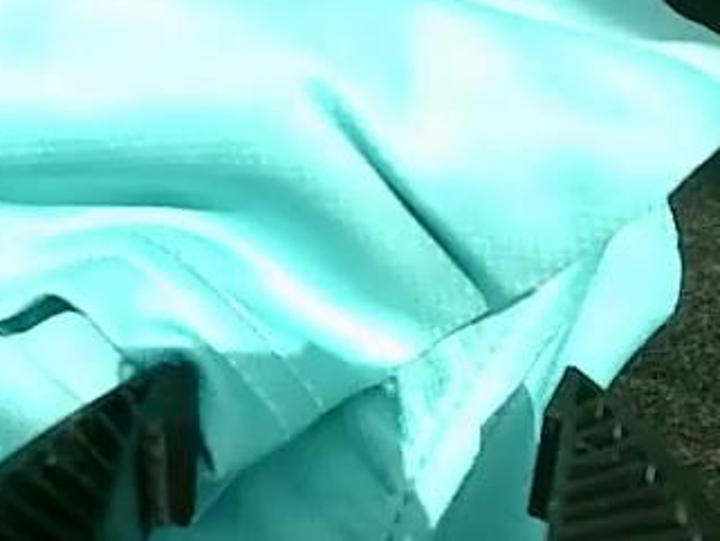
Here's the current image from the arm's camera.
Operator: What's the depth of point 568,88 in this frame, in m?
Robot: 0.133
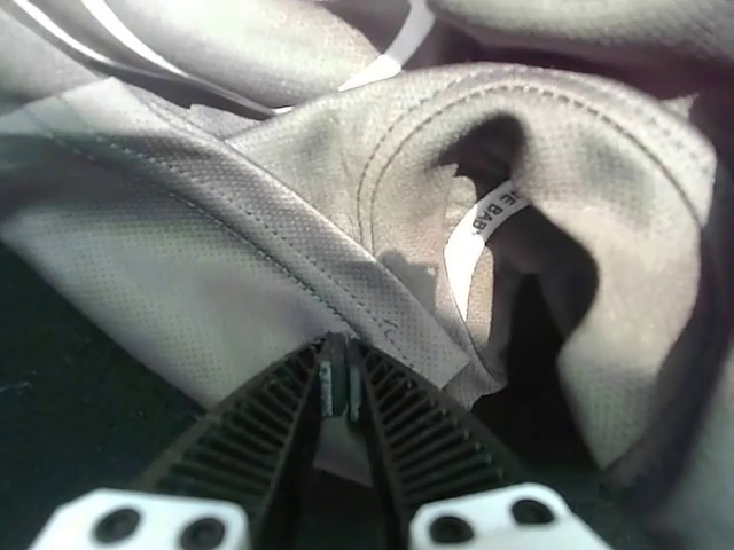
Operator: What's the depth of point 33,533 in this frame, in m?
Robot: 0.181
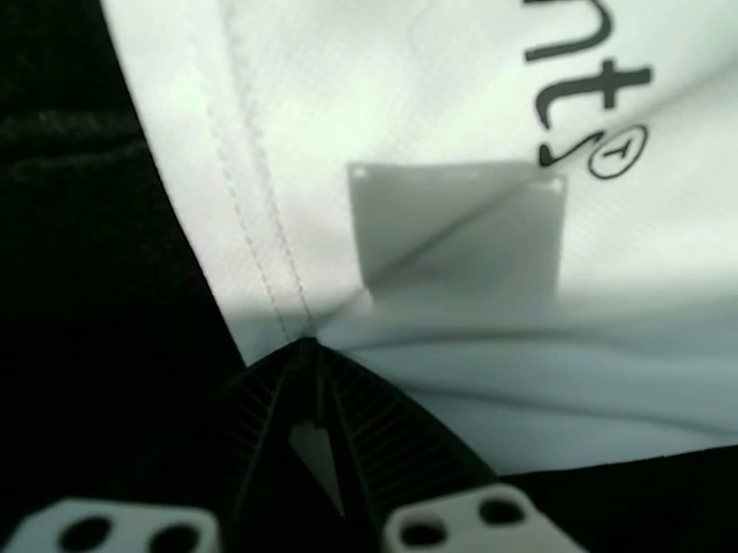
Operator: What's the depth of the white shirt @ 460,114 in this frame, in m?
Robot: 0.114
